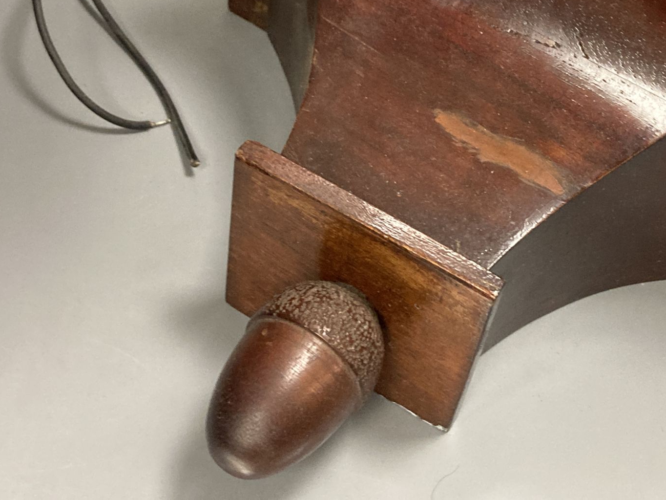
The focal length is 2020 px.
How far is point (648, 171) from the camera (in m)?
0.54
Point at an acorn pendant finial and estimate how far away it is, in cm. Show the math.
Position in the image: (294, 377)
Opposite edges: (224, 468), (359, 293)
Size in the image = sqrt((359 - 224)^2 + (468 - 293)^2) = 221 px
Real size: about 5.4 cm
Depth = focal length * real size / size in the image = 2020 * 5.4 / 221 = 49.4 cm
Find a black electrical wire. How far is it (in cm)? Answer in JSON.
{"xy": [104, 16], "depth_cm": 61.2}
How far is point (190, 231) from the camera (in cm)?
57.3
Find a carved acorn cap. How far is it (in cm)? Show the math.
Position in the image: (335, 323)
Opposite edges: (285, 289), (381, 358)
Size in the image = sqrt((381 - 285)^2 + (358 - 289)^2) = 118 px
Real size: about 3.0 cm
Depth = focal length * real size / size in the image = 2020 * 3.0 / 118 = 51.4 cm
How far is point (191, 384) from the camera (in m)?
0.54
